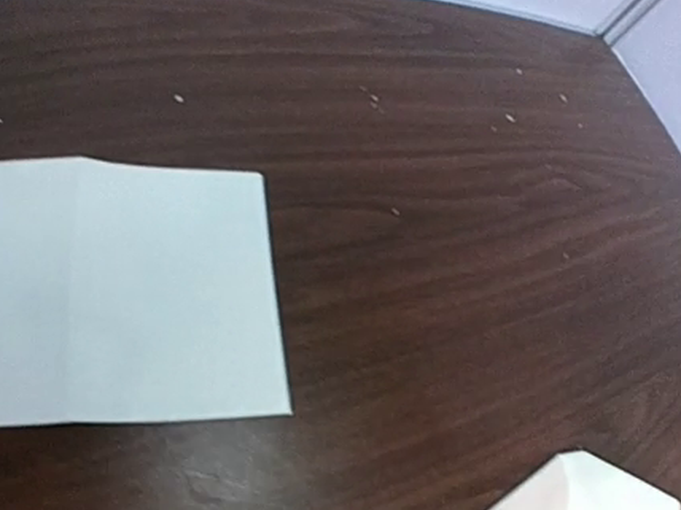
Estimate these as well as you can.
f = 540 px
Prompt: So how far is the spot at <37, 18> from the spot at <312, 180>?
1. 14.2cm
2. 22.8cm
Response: 2.

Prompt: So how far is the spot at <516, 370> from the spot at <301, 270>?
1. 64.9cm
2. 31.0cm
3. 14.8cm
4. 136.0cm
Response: 3.

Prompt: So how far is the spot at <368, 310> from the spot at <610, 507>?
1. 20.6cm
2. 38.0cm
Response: 1.

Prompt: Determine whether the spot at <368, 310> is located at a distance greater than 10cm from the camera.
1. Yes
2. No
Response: 1.

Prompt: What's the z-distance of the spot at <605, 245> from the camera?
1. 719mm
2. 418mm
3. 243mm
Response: 2.

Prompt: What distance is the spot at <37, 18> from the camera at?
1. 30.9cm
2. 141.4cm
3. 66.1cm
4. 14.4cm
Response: 1.

